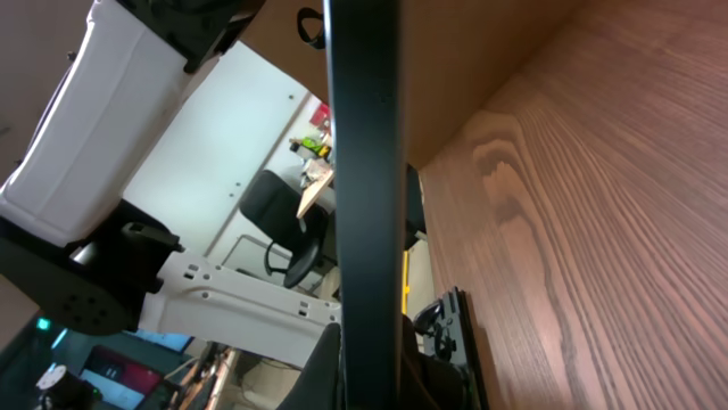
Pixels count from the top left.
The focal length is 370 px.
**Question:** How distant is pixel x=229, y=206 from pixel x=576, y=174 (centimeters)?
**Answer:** 263.4

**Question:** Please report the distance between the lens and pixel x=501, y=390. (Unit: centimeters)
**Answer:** 39.5

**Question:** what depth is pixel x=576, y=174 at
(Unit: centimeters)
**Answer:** 45.6

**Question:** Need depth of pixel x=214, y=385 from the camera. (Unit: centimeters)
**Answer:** 136.6

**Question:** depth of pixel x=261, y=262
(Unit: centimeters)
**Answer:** 308.8

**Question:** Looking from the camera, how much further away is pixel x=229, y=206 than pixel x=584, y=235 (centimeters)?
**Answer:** 236.7

